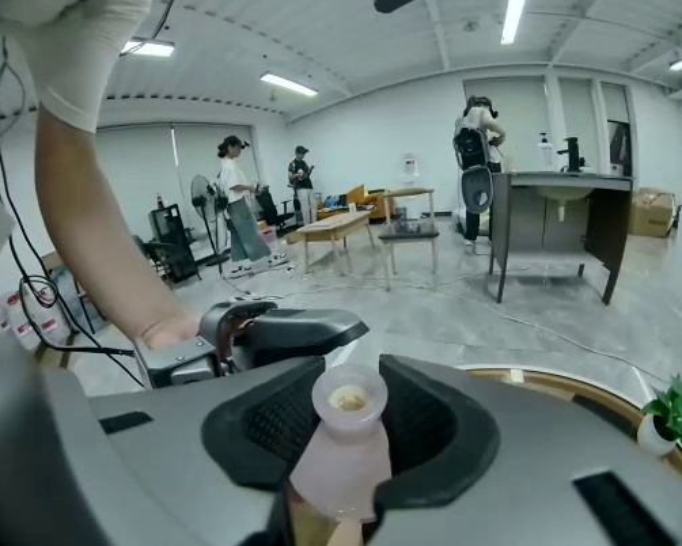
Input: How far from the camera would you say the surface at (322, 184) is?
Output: Approximately 4.7 metres
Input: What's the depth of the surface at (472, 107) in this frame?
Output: Approximately 1.4 metres
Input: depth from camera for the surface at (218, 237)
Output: Approximately 3.3 metres
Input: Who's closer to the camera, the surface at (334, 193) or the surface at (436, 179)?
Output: The surface at (436, 179)
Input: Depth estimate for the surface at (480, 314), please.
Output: Approximately 1.0 metres
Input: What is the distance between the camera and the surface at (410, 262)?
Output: Approximately 1.9 metres
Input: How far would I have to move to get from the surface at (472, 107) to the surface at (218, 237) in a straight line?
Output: Approximately 4.1 metres
